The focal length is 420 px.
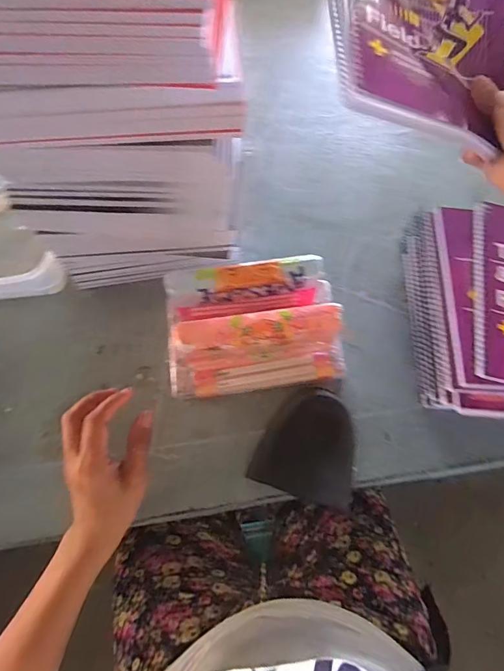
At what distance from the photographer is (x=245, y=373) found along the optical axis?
46.4 centimetres

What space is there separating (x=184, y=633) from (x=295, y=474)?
256 millimetres

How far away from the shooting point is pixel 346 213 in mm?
562

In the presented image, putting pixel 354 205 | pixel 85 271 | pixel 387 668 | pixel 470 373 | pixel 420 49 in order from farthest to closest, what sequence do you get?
pixel 354 205
pixel 85 271
pixel 387 668
pixel 470 373
pixel 420 49

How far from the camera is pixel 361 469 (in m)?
0.446

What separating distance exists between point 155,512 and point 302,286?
0.269 metres

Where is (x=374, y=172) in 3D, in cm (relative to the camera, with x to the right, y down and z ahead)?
(18.2, -24.3, 59.3)

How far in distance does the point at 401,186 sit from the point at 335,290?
0.646 feet

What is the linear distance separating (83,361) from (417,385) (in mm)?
377

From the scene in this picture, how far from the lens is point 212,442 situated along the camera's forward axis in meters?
0.488

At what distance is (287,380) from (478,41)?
35.5 centimetres

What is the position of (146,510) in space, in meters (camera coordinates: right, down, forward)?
(-0.103, 0.170, 0.445)

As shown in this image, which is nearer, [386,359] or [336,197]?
[386,359]

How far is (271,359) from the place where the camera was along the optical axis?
1.525 feet

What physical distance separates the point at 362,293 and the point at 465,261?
0.445 ft

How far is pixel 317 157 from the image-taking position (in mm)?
610

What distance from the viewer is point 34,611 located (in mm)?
381

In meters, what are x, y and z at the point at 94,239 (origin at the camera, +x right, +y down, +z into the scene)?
(-0.182, -0.114, 0.494)

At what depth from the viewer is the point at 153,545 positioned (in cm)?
58.6

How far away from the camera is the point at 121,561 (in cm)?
60.3

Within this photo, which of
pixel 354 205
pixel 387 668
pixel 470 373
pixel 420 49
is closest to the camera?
pixel 420 49

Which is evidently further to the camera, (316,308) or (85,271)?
(85,271)
